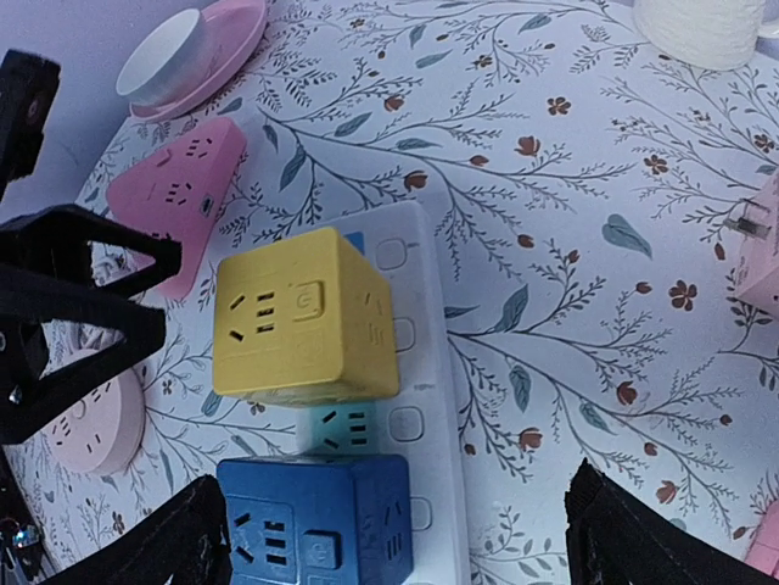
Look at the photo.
1. Where does the white mug lie, in inches, relative to the point between the gripper's closed fingertips? Use camera axes x forward, y left, z up.
[3.4, -8.1, 8.7]
